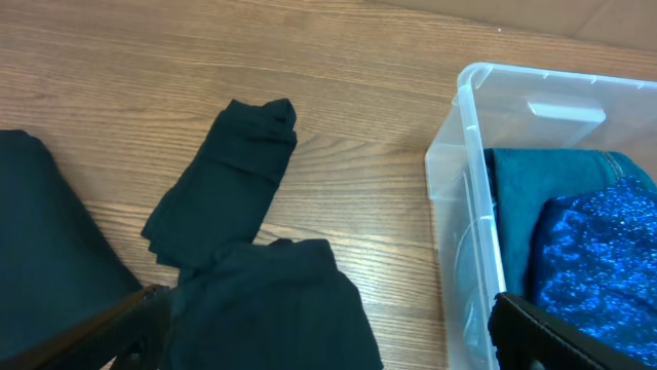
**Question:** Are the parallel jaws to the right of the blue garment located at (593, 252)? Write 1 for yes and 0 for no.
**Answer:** 0

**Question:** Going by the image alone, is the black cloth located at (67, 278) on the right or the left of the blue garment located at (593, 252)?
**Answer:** Left

